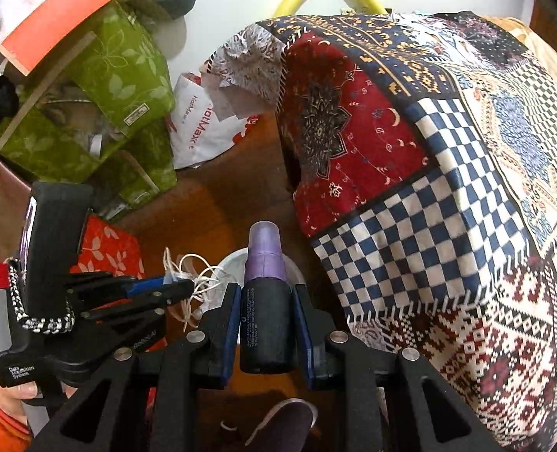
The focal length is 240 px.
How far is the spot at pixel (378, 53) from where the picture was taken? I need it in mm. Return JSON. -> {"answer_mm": 166}
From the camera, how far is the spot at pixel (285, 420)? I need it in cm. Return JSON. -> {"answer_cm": 35.0}
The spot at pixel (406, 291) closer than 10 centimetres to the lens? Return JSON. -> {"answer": false}
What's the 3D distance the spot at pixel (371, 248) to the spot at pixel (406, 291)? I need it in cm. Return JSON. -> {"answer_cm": 5.2}
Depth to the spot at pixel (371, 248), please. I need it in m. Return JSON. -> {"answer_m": 0.208}
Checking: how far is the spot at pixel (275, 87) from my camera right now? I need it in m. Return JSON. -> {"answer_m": 0.294}
